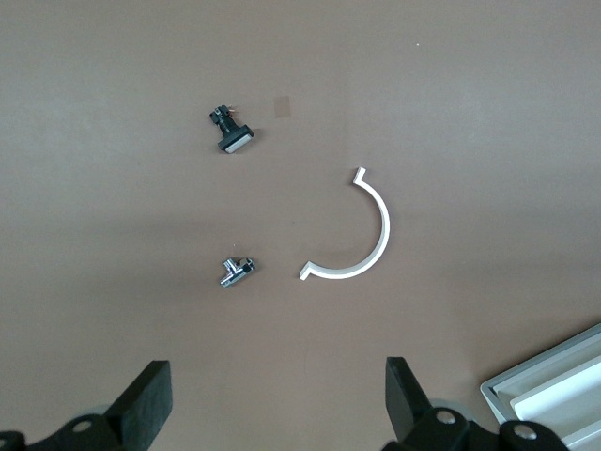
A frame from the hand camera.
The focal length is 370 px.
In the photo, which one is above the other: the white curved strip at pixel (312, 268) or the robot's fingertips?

the white curved strip at pixel (312, 268)

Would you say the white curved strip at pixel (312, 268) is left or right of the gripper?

right

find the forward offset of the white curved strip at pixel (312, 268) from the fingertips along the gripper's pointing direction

~40.7 cm

